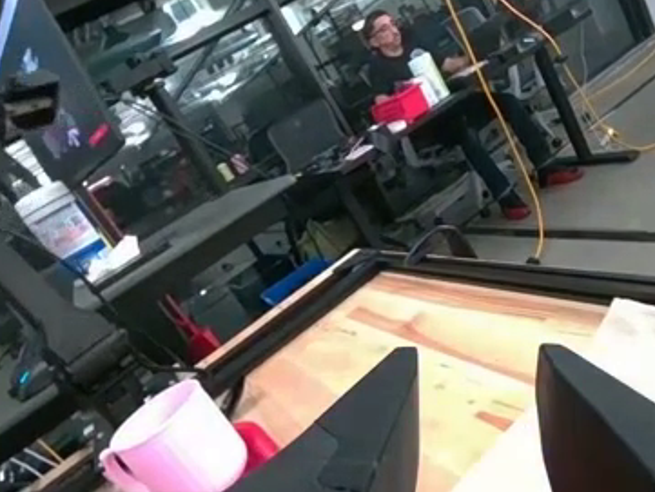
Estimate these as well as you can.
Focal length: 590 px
> Along the viewing direction, how far away is the surface at (x=309, y=260)? Measure in metres.
3.53
> Let me know the depth of the surface at (x=545, y=53). Measure in metres.
3.27
> Could you work out the distance between the surface at (x=309, y=260) and the surface at (x=608, y=247)? Measure in metres.
1.72
> Find the distance between the surface at (x=574, y=358) and the camera. Measure in metres.
0.09
> Range to the surface at (x=608, y=247)? Measure in metres.
2.44
